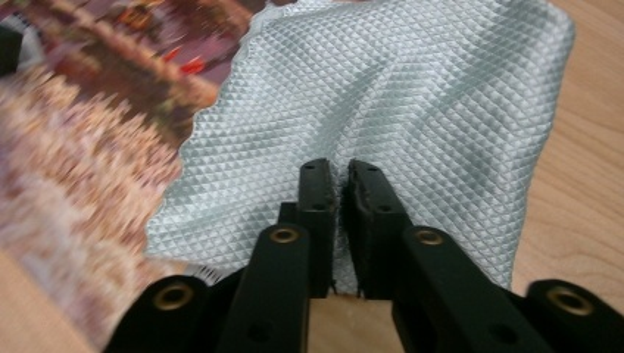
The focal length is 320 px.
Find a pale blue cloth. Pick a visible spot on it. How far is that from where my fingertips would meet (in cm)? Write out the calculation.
Where the fingertips would meet: at (336, 195), depth: about 11.2 cm
Pale blue cloth: at (411, 94), depth: about 10.4 cm
Ahead = object depth - fingertip depth = 10.4 - 11.2 = -0.8 cm
Right of the fingertips: about 2.4 cm
Down from the fingertips: about -3.3 cm
Total distance = sqrt(ahead^2 + right^2 + down^2) = sqrt((-0.8)^2 + 2.4^2 + (-3.3)^2) = 4.2 cm
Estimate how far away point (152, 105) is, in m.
0.131
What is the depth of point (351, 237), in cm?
8.7
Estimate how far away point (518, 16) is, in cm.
10.0
